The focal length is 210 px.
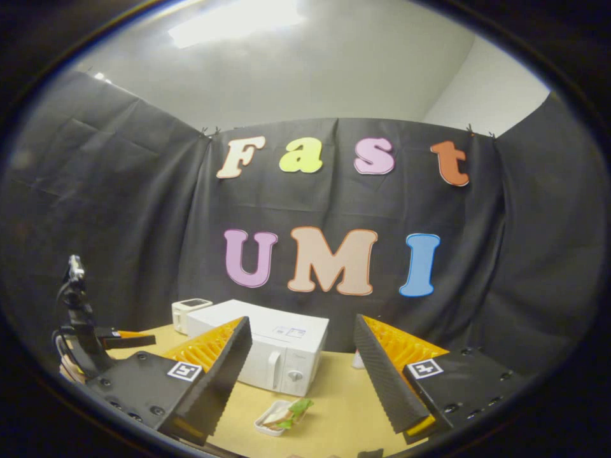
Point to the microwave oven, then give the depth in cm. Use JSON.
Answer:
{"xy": [270, 350], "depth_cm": 45.5}

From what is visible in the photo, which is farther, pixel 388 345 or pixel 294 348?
pixel 294 348

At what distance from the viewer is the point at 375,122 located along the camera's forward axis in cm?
95.4

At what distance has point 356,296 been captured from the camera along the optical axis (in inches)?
31.56

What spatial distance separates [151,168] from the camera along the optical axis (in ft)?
2.611

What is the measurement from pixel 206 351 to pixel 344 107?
7.675ft

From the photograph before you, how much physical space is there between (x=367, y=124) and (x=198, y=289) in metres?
1.419

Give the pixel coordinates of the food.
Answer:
[283, 416]

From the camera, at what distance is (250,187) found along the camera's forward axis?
1051 millimetres

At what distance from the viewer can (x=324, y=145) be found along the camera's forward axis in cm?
99.1

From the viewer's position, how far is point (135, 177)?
0.715m

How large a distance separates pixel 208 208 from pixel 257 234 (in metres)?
0.401

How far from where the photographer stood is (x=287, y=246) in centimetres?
91.5

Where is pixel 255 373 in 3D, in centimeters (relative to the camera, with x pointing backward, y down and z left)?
(-46.0, 49.8, 15.2)

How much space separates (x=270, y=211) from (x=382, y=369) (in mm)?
944

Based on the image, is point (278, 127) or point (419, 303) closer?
point (419, 303)

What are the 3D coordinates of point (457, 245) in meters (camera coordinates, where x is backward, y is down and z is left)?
(-0.722, 0.076, -0.676)

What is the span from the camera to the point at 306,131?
41.06 inches

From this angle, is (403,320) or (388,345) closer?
(388,345)
